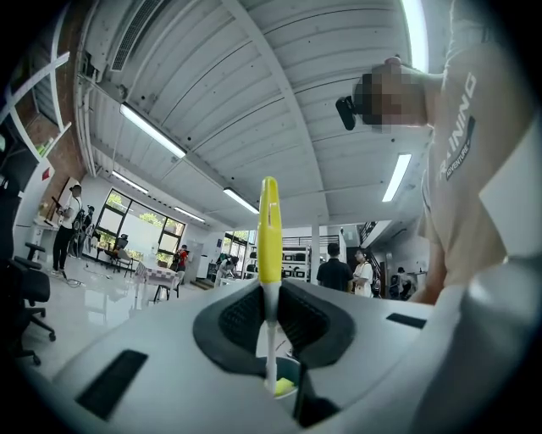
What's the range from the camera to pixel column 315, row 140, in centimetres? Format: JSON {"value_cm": 166.6}
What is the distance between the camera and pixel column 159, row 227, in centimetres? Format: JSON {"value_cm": 423.1}
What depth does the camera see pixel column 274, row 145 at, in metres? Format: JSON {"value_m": 1.856}
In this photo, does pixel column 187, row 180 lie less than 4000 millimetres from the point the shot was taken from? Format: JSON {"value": true}
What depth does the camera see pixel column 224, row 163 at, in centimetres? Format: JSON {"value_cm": 228.9}
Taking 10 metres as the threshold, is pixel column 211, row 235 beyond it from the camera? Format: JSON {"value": false}
